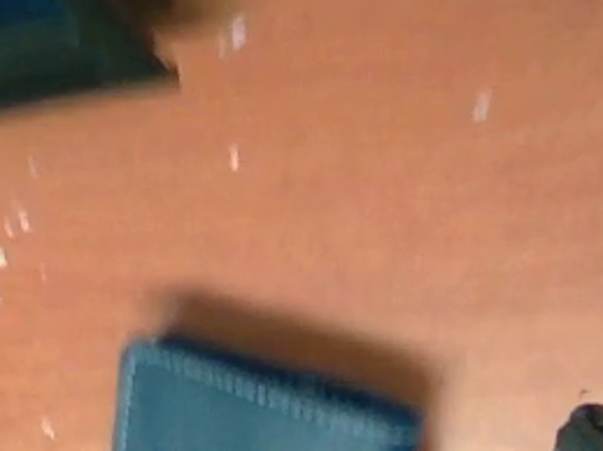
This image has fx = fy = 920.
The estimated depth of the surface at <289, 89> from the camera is 230 mm.
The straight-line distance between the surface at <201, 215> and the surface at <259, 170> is 21 mm.
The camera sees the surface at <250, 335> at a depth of 244 mm.
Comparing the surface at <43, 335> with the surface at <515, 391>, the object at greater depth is the surface at <43, 335>.
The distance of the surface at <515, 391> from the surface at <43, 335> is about 135 mm.
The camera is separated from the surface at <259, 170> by 237 mm.
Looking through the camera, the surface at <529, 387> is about 219 mm away.
